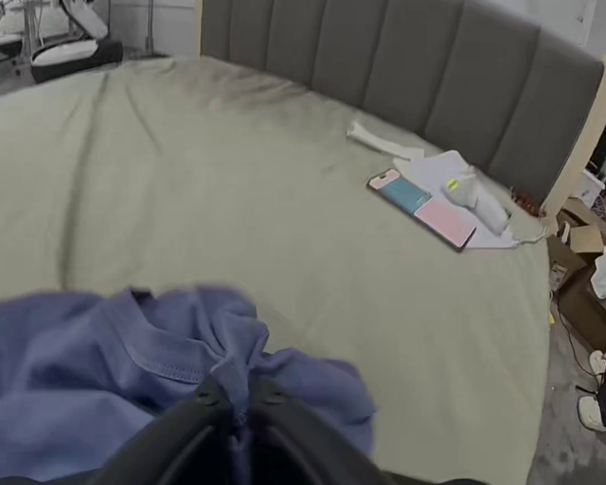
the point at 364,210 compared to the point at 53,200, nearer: The point at 53,200.
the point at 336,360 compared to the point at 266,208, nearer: The point at 336,360.
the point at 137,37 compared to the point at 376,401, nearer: The point at 376,401.
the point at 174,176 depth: 350 mm.
